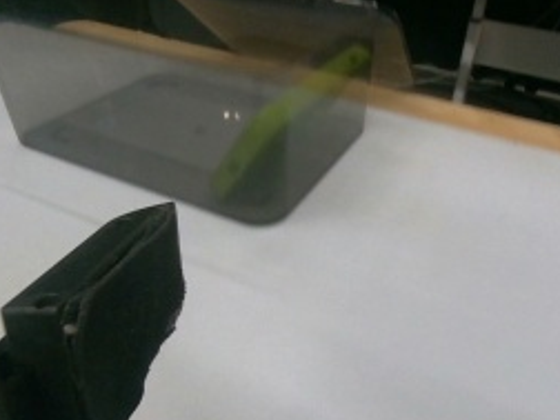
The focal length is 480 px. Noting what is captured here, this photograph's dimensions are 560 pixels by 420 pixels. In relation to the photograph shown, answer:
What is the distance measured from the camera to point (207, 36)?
0.446 meters

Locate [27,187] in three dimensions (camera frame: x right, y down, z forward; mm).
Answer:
(-162, -15, 333)

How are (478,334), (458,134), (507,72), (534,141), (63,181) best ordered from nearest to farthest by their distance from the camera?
(478,334), (63,181), (458,134), (534,141), (507,72)

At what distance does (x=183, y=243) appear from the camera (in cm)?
28.7

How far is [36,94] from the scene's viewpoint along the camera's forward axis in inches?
13.05

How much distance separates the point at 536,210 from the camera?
12.17 inches

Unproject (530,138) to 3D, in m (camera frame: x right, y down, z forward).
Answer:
(0.238, -0.068, 0.434)

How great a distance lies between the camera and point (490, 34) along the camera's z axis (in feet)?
5.039

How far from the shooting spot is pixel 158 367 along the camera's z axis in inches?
8.67

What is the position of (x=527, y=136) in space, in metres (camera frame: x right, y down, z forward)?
(0.237, -0.070, 0.437)

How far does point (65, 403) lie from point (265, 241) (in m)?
0.222

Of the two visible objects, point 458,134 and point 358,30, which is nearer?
point 358,30

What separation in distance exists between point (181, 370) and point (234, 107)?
12.9 centimetres

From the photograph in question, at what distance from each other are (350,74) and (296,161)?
0.080 meters

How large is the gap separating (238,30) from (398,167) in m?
0.190

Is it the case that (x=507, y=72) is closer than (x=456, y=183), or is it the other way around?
(x=456, y=183)

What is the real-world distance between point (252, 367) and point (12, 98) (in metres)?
0.259

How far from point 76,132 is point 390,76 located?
0.901 feet

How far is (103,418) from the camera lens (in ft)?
0.230

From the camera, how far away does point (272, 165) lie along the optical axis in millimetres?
274

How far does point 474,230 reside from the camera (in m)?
0.293

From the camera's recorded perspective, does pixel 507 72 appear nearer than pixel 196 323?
No

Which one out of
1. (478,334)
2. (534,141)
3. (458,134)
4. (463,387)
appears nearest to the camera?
(463,387)
